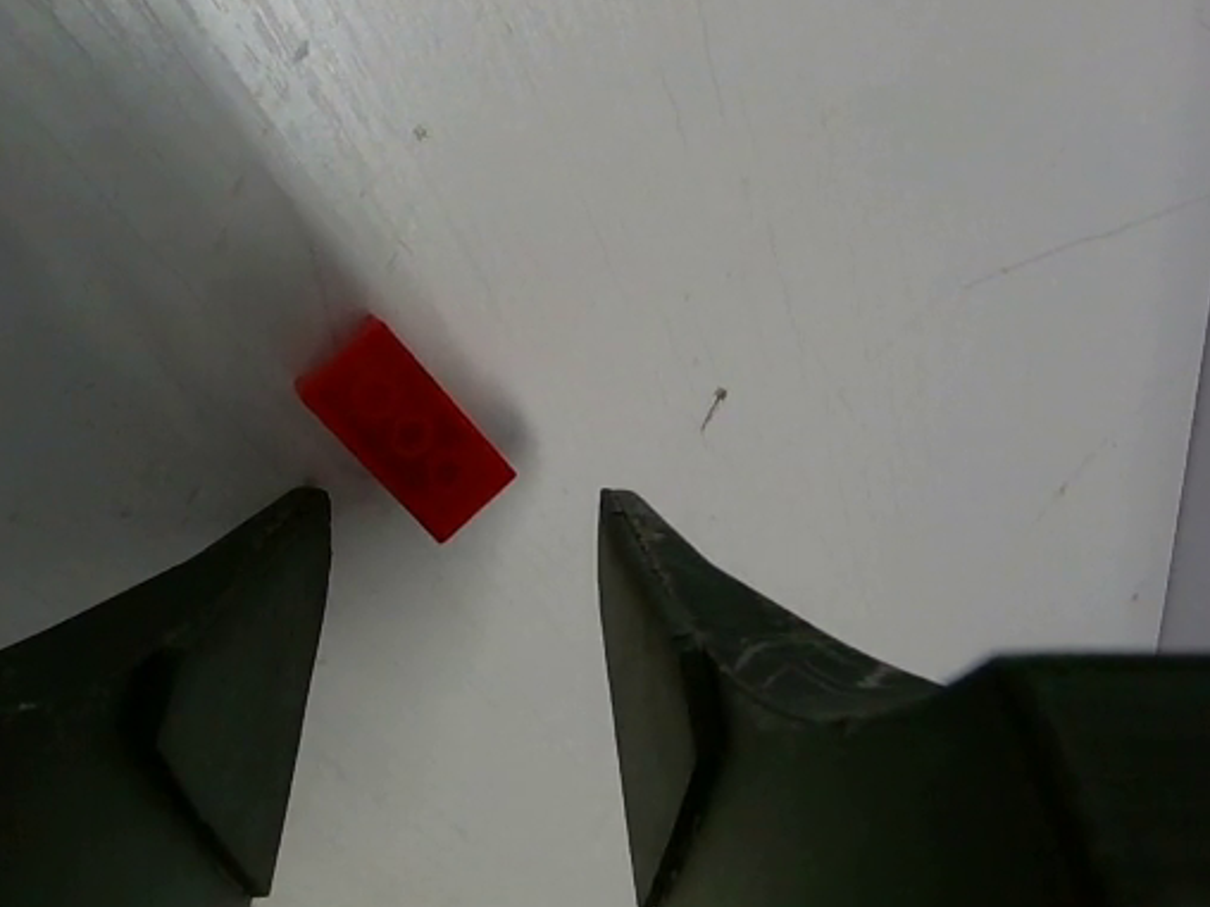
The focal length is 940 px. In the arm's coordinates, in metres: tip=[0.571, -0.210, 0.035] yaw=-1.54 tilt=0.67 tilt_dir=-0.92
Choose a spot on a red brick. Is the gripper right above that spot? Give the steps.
Red brick: pixel (408, 427)
Going straight down, the gripper lands at: (458, 504)
Gap right in the picture: about -0.008 m
Gap up in the picture: about 0.016 m
Picture right, in the arm's axes = (cos(yaw), sin(yaw)) = (cos(-1.54), sin(-1.54)) = (0.031, -1.000)
Picture up, in the arm's axes = (-sin(yaw), cos(yaw)) = (1.000, 0.031)
Move = gap right * picture right + gap up * picture up = -0.008 * (0.031, -1.000) + 0.016 * (1.000, 0.031) = (0.016, 0.008) m
Goal = tip + move = (0.571, -0.210) + (0.016, 0.008) = (0.587, -0.202) m
Length of the move = sqrt(0.016^2 + 0.008^2) = 0.018 m
Lined up (within 0.02 m)? 0.018 < 0.02, so yes
